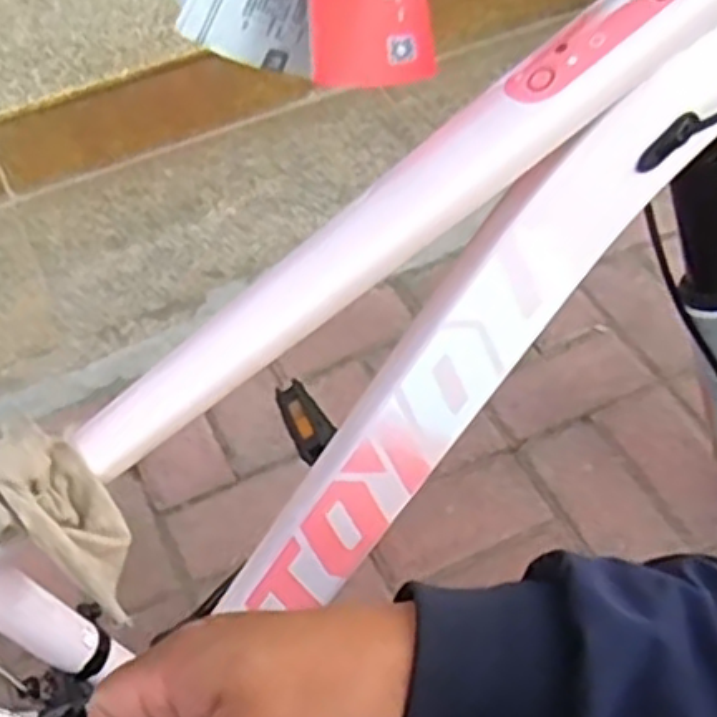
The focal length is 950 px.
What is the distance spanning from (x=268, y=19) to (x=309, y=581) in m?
0.307

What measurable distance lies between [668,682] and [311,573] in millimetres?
249

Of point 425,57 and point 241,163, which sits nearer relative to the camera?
point 425,57

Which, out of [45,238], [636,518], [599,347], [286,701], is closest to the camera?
[286,701]

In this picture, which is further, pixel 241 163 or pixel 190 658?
pixel 241 163

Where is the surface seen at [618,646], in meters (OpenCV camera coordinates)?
(0.091, 0.102, 0.337)

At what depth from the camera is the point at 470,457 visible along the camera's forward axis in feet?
3.596

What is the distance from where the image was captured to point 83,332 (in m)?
1.233

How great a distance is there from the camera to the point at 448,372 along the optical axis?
0.483 m

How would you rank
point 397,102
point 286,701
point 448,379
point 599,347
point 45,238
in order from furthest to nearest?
point 397,102
point 45,238
point 599,347
point 448,379
point 286,701

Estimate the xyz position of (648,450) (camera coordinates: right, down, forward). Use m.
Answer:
(0.322, 0.104, 1.086)

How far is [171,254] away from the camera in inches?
51.91

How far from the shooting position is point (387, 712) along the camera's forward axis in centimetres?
33.5

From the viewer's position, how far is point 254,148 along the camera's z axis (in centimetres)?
142.7

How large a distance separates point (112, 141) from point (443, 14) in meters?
0.556

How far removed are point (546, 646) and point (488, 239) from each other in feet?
0.652

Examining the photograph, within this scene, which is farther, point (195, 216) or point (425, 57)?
point (195, 216)

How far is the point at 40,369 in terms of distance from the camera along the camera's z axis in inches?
47.23

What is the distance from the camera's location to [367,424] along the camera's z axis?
1.653ft

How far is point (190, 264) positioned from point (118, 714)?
0.998 m

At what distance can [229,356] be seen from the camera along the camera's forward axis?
469mm

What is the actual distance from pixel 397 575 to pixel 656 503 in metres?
0.288

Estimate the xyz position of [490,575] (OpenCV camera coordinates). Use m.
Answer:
(0.139, 0.230, 1.011)
